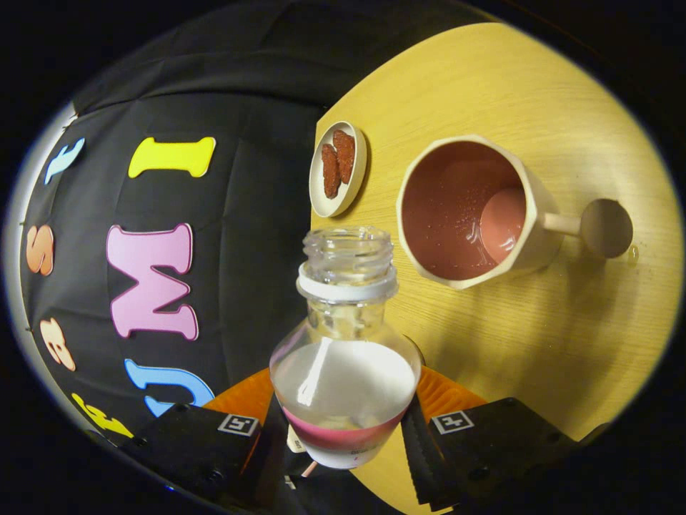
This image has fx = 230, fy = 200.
Judging from the image, how far is the small cream dish at x=339, y=169 from the surface at x=168, y=246 in mm? A rough figure will do.
=> My estimate is 505 millimetres.
Judging from the image, how far is the wooden table at x=527, y=344 from the surface at x=249, y=276 in mm? A rough figure will do.
=> My estimate is 623 millimetres.
Judging from the image, how far is the surface at x=355, y=207 from the surface at x=296, y=405 in mm? A rough figure will do.
=> My estimate is 352 millimetres.
Judging from the image, how far is the cream faceted cup at x=477, y=212 from the surface at x=219, y=193 in mm? A rough figure will do.
=> My estimate is 647 millimetres.
Judging from the image, how far is the surface at x=316, y=153 from the black booth wall at x=241, y=214 in mm? A rough figure will do.
=> My estimate is 293 millimetres.
From where this photo was taken, how far away is the small cream dish at x=339, y=169 in mm? A rough figure will do.
=> Roughly 390 millimetres.
